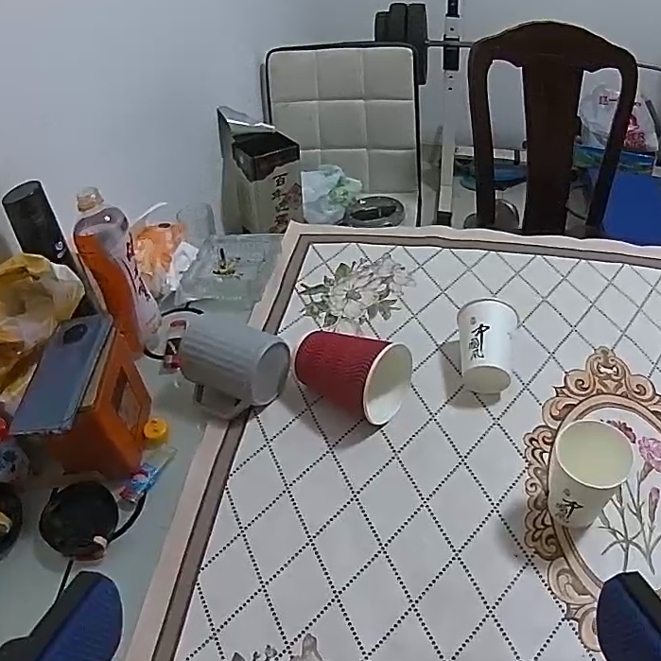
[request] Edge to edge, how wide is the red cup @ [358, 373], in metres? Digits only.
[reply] 0.073
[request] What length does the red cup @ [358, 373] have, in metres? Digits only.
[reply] 0.126
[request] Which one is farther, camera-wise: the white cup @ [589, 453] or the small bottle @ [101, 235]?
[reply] small bottle
